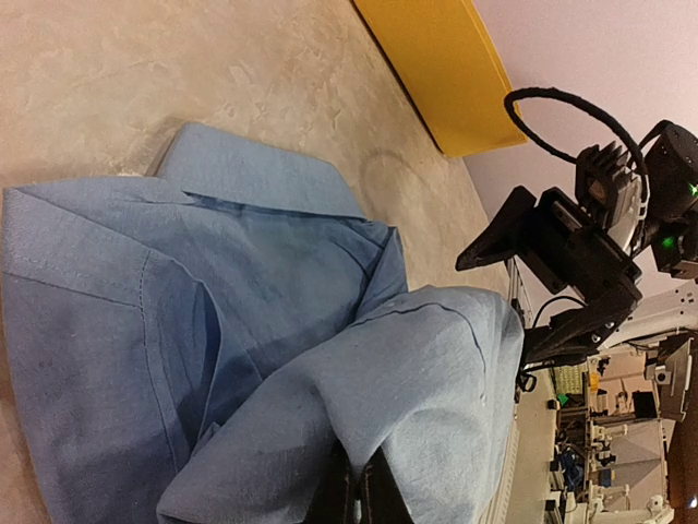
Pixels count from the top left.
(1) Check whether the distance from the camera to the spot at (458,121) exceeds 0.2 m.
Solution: yes
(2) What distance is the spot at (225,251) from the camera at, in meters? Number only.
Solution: 0.179
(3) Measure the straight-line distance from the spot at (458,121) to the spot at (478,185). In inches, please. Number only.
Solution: 10.9
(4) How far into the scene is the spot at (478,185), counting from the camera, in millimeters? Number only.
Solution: 708
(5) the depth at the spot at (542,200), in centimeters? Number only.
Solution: 26.6
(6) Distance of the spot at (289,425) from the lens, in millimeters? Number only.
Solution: 97
